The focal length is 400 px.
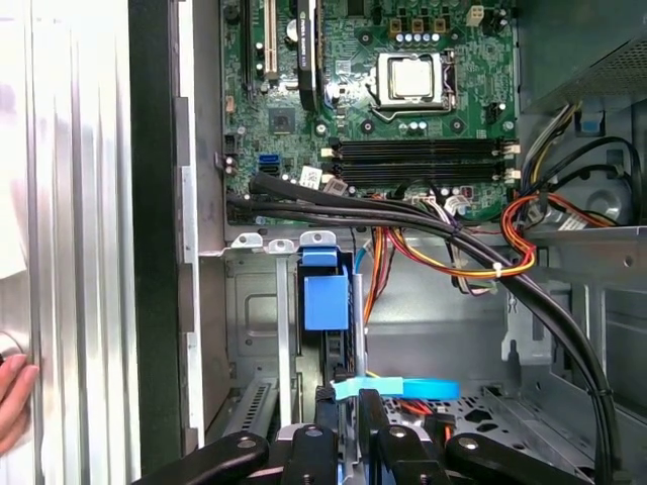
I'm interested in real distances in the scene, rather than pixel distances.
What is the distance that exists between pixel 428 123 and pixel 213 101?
174mm

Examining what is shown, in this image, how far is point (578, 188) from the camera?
13.58 inches

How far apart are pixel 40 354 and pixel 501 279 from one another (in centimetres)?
38.3

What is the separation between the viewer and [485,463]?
0.309 feet

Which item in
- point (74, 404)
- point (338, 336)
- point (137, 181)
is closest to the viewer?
point (137, 181)

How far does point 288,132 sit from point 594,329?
259 mm

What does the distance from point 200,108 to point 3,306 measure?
0.257 metres

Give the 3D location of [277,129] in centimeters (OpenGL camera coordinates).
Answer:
(-3.9, 9.8, -33.1)

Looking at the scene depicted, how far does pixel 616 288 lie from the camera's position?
8.85 inches

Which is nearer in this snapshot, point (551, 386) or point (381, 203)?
point (381, 203)

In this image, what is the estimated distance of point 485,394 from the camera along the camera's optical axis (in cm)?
33.6

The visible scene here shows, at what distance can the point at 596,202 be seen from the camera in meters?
0.345

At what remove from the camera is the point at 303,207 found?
263mm

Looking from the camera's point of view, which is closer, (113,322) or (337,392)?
(337,392)

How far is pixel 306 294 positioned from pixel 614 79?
26.5cm

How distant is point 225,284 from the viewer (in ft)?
1.129

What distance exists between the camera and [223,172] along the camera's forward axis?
328 mm

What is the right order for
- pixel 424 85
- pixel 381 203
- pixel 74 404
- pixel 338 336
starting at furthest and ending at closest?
pixel 74 404 → pixel 424 85 → pixel 381 203 → pixel 338 336

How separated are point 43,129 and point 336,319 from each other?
0.325m

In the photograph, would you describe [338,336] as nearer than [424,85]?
Yes

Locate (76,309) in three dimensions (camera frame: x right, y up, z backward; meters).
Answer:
(-0.218, -0.055, -0.348)

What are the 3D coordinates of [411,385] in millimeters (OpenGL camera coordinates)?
(41, -65, -187)

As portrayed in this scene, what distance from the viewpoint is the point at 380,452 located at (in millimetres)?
103
